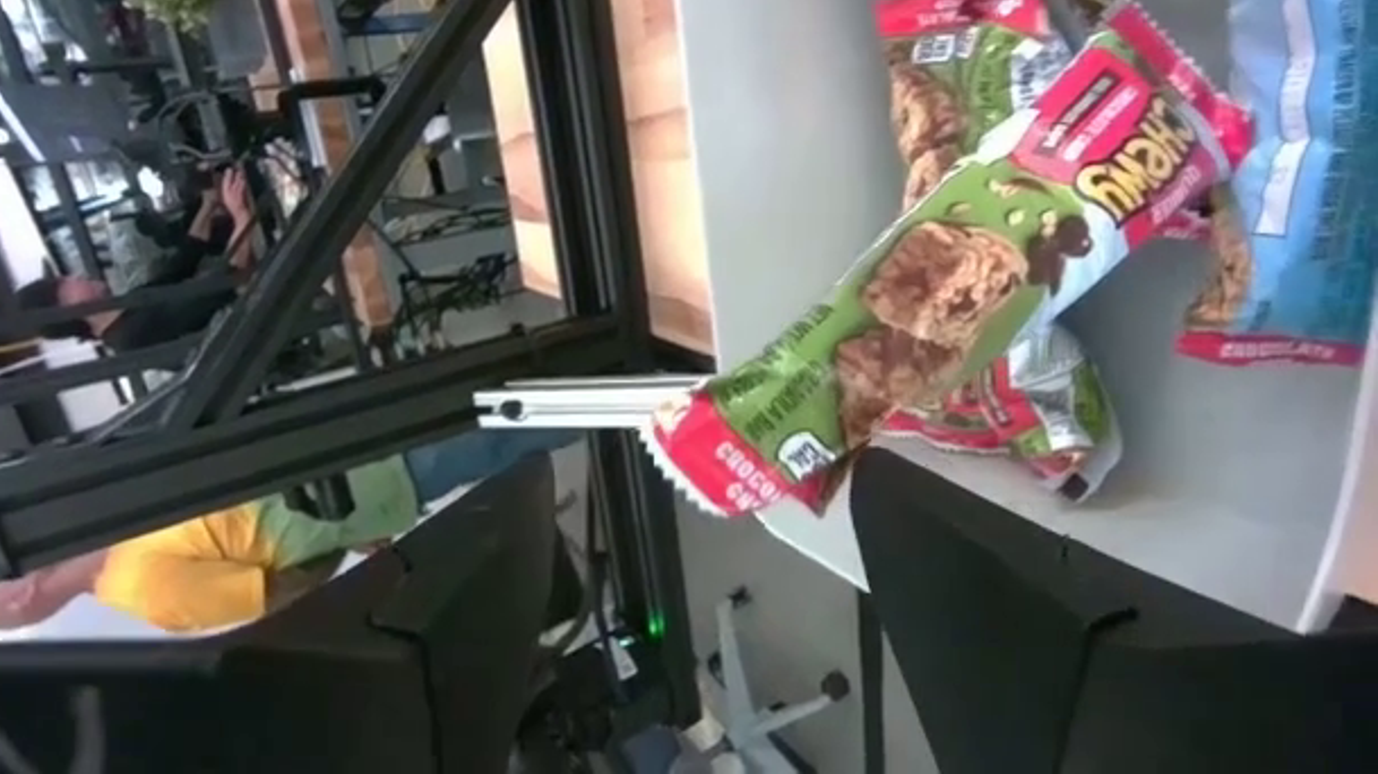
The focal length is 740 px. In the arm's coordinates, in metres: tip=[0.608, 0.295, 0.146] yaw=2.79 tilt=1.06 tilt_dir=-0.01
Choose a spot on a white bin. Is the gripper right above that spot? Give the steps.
White bin: at (1198, 503)
Where the gripper would land: (769, 462)
Offset right in the picture ~ 0.024 m
Offset up in the picture ~ -0.057 m
Picture right, in the arm's axes = (cos(yaw), sin(yaw)) = (cos(2.79), sin(2.79)) = (-0.939, 0.344)
Picture up, in the arm's axes = (-sin(yaw), cos(yaw)) = (-0.344, -0.939)
Move = offset right * picture right + offset up * picture up = 0.024 * (-0.939, 0.344) + (-0.057) * (-0.344, -0.939) = (-0.003, 0.062) m
Target = tip + move = (0.608, 0.295) + (-0.003, 0.062) = (0.605, 0.357) m
Length of the move = sqrt((-0.003)**2 + 0.062**2) = 0.062 m
Lined up (within 0.02 m)? 0.062 >= 0.02, so no
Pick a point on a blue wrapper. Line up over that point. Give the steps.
Blue wrapper: at (1308, 161)
Where the gripper would land: (769, 462)
Offset right in the picture ~ 0.014 m
Offset up in the picture ~ 0.032 m
Picture right, in the arm's axes = (cos(yaw), sin(yaw)) = (cos(2.79), sin(2.79)) = (-0.939, 0.344)
Picture up, in the arm's axes = (-sin(yaw), cos(yaw)) = (-0.344, -0.939)
Move = offset right * picture right + offset up * picture up = 0.014 * (-0.939, 0.344) + 0.032 * (-0.344, -0.939) = (-0.024, -0.025) m
Target = tip + move = (0.608, 0.295) + (-0.024, -0.025) = (0.584, 0.270) m
Length of the move = sqrt((-0.024)**2 + (-0.025)**2) = 0.035 m
Lined up before moving (within 0.02 m)? 0.035 >= 0.02, so no
